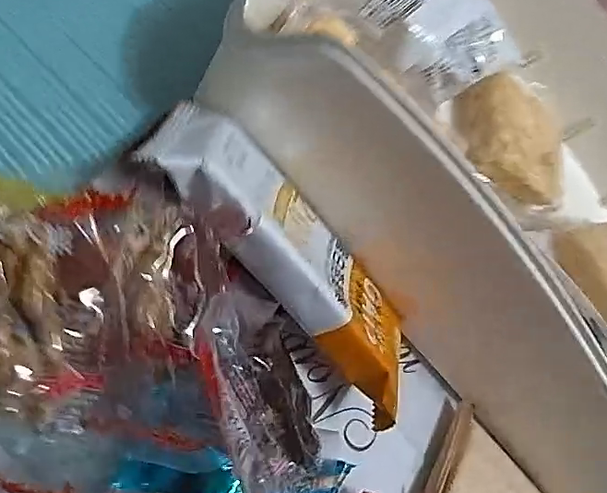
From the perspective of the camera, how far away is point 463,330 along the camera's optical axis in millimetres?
207

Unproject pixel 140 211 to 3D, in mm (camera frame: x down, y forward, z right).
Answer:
(-10, 155, -45)

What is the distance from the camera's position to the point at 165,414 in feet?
0.454

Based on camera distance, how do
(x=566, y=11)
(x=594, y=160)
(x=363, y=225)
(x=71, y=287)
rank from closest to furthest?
(x=71, y=287) → (x=363, y=225) → (x=566, y=11) → (x=594, y=160)

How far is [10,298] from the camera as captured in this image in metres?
0.118

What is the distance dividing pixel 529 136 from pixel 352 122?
180 millimetres

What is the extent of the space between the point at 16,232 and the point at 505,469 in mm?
223

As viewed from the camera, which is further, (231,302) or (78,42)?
(78,42)

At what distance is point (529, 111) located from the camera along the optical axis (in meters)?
0.307

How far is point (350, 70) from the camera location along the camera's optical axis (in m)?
0.151

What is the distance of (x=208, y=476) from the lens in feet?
0.487

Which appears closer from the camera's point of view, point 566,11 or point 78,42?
point 78,42

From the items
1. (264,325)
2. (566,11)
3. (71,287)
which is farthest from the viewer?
(566,11)

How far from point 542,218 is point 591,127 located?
0.377 feet

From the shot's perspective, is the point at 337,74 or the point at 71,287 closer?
the point at 71,287

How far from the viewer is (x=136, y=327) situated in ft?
0.453

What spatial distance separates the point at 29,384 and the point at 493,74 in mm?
286

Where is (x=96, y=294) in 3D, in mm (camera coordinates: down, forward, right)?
(11, 132, -50)

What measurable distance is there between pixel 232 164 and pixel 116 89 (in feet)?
0.230

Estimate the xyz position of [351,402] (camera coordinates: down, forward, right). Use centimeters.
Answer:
(6.1, 21.8, 2.0)

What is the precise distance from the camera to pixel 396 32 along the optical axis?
24.4cm

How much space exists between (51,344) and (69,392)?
1.3cm

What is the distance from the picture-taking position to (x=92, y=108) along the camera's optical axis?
0.652ft
